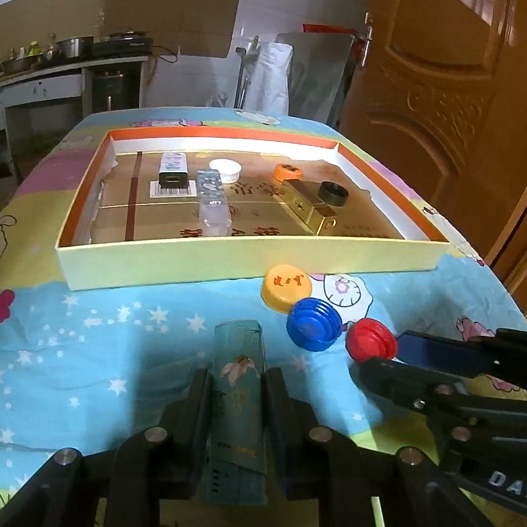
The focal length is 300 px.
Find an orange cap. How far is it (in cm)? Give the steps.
Pixel: (284, 285)
Endpoints: (271, 269), (296, 302)
Size in the image = sqrt((296 - 271)^2 + (302 - 269)^2) = 41 px
Actual size ≈ 2.5 cm
Distance = focal length * actual size / size in the image = 300 * 2.5 / 41 = 18.3 cm
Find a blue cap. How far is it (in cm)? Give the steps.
Pixel: (314, 325)
Endpoints: (293, 305), (332, 343)
Size in the image = sqrt((332 - 293)^2 + (343 - 305)^2) = 54 px
Actual size ≈ 3.0 cm
Distance = focal length * actual size / size in the image = 300 * 3.0 / 54 = 16.7 cm
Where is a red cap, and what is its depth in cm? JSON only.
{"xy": [368, 338], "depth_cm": 15.8}
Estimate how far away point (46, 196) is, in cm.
22.7
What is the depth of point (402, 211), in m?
0.266
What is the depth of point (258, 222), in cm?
23.1
